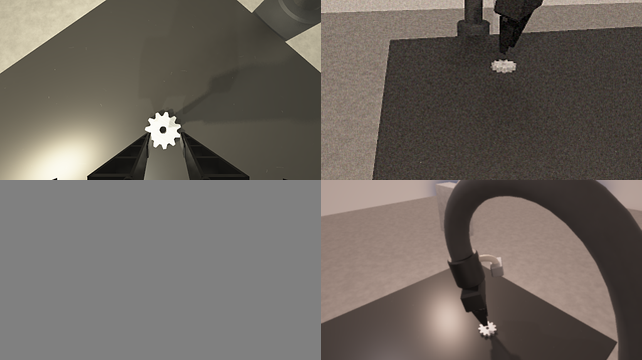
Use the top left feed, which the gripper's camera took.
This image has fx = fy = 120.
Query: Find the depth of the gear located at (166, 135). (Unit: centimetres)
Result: Somewhere near 15.8 cm.
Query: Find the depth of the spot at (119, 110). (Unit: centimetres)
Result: Somewhere near 17.0 cm.
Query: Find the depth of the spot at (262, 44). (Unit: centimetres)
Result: Somewhere near 19.8 cm.
